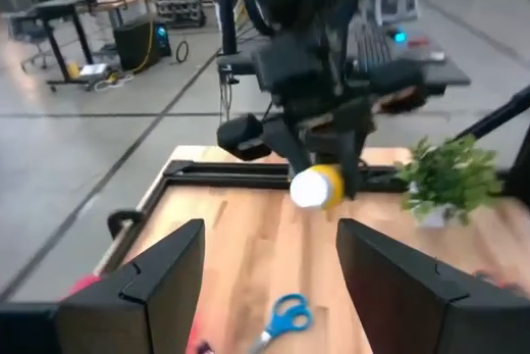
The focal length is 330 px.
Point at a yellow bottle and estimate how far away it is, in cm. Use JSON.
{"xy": [317, 184], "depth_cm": 22.9}
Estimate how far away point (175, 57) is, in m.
5.07
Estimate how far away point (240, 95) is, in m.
3.52
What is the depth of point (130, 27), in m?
4.44
